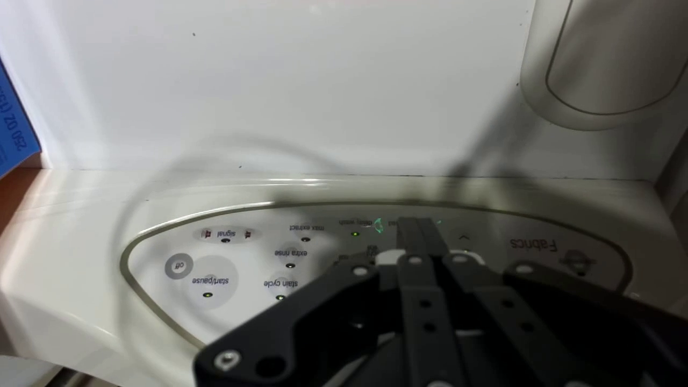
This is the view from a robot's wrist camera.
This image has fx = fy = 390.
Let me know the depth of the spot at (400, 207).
About 30.0 cm
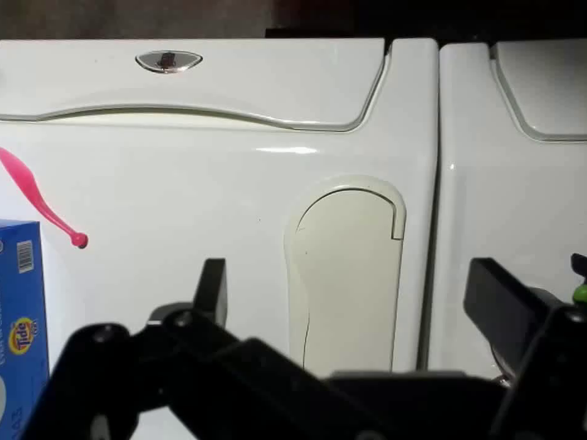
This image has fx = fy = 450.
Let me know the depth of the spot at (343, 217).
About 51.8 cm
